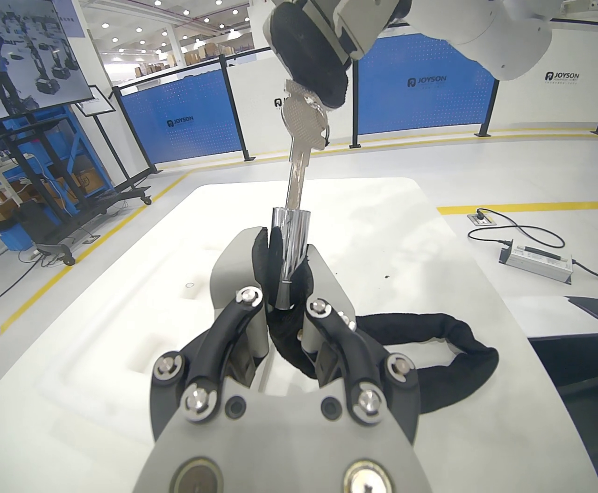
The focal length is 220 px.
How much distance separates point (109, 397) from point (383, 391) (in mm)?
229

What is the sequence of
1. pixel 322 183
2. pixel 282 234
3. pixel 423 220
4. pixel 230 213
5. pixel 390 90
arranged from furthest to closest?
pixel 390 90
pixel 322 183
pixel 230 213
pixel 423 220
pixel 282 234

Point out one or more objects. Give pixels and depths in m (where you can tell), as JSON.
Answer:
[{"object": "lock", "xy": [291, 243], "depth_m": 0.116}, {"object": "black chain", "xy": [449, 336]}, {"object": "key", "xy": [304, 125], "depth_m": 0.115}]

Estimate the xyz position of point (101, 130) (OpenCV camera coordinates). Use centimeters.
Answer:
(-207.5, -134.8, 238.0)

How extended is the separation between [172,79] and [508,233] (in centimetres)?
358.9

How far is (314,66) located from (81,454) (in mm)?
339

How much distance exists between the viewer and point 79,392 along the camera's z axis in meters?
0.18

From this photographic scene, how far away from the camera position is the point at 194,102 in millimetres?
2675

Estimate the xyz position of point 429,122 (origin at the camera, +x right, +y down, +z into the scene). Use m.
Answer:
(1.662, -1.479, 2.483)

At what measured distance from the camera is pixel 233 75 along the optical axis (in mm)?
2466

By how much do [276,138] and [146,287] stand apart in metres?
2.96

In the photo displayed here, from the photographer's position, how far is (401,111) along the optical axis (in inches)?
96.60

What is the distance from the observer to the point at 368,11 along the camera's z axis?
0.10m

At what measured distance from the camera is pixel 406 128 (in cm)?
256.8

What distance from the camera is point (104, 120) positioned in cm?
260.2

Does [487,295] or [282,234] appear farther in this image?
[487,295]

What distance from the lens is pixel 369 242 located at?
14.61 inches

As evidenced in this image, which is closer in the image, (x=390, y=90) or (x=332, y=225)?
(x=332, y=225)
